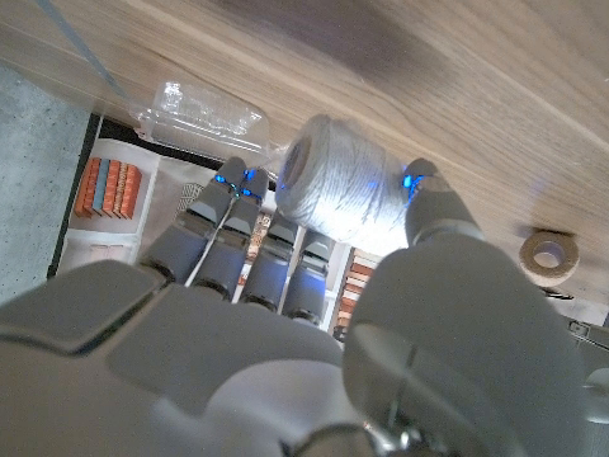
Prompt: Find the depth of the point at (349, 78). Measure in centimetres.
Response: 20.4 centimetres

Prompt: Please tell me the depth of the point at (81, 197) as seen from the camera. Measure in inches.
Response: 22.6 inches

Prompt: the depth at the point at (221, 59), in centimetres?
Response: 23.8 centimetres

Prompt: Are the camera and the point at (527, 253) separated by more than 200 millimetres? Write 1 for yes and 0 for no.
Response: 1

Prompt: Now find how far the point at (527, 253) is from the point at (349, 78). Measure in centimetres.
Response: 34.3 centimetres

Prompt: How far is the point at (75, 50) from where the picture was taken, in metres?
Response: 0.329 metres

